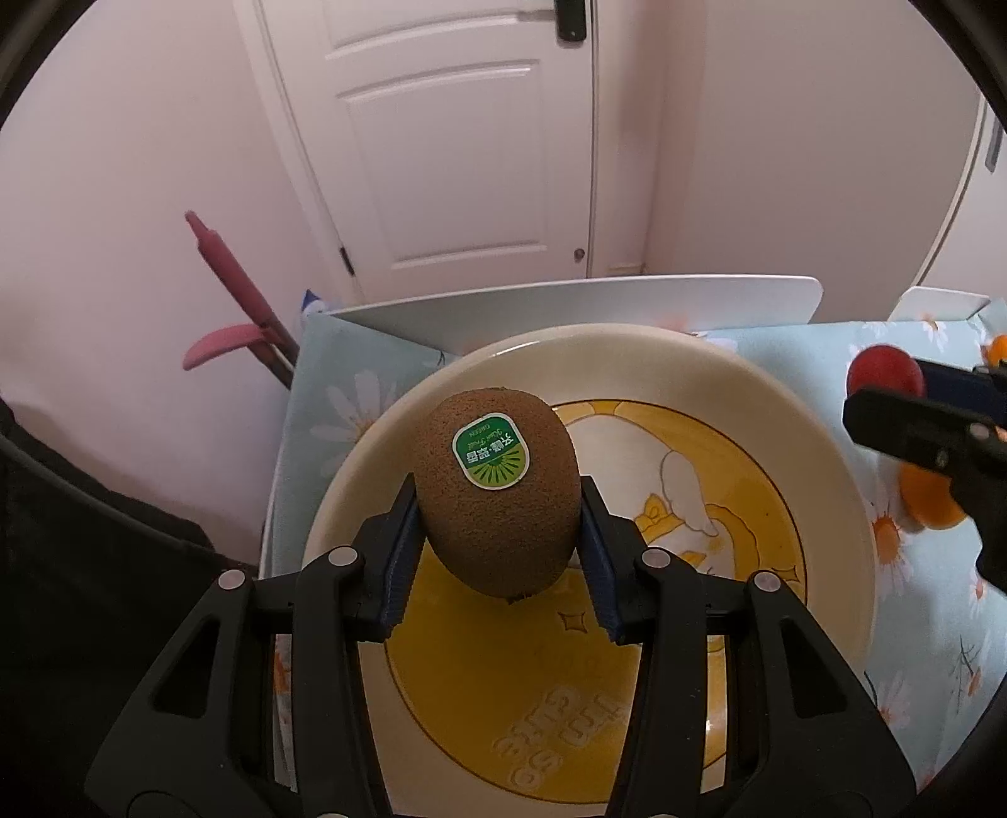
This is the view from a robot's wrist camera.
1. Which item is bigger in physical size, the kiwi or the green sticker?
kiwi
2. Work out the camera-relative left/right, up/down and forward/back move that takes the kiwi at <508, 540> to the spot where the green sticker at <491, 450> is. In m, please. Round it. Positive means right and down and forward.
(0.00, -0.02, 0.01)
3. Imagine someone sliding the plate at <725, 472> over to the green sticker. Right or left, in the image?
left
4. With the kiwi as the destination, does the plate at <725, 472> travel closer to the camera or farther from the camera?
closer
